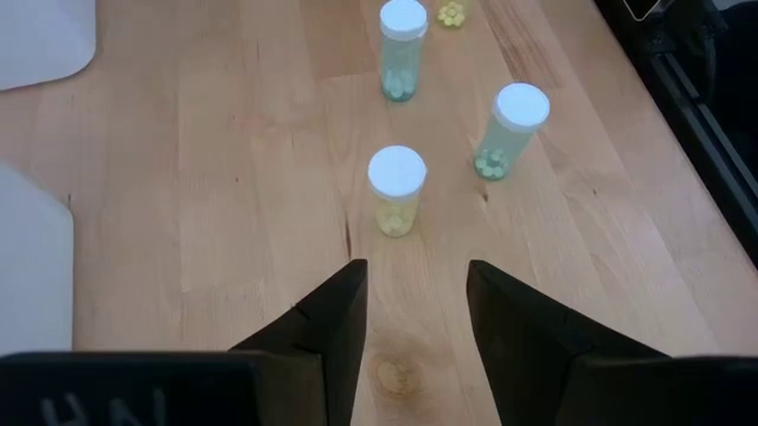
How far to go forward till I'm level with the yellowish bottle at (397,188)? Roughly 7.5 centimeters.
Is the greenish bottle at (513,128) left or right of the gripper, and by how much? 5.7 centimeters to the right.
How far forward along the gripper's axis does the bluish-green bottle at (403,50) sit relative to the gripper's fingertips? Roughly 15.6 centimeters.
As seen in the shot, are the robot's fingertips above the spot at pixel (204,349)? Yes.
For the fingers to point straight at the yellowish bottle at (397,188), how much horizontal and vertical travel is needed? 0.3 centimeters to the left / 0.7 centimeters up.
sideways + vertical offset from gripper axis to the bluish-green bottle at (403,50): 0.2 centimeters to the right / 7.1 centimeters up.
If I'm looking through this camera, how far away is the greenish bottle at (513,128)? Roughly 19.6 centimeters.
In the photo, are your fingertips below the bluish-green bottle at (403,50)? Yes.
